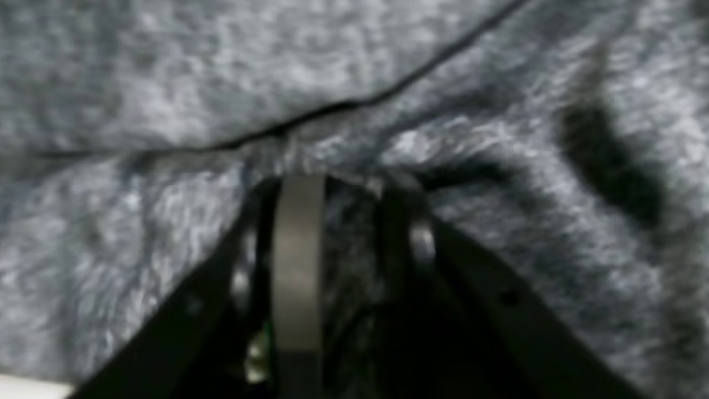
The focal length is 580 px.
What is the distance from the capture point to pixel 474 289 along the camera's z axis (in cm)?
7.9

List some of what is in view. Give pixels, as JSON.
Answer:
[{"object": "T-shirt", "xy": [144, 4]}]

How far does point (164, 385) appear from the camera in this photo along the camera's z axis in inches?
2.51

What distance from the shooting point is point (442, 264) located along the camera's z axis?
87 mm

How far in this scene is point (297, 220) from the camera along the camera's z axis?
3.59 inches

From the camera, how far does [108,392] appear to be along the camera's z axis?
0.06m

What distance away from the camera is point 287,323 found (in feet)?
0.29
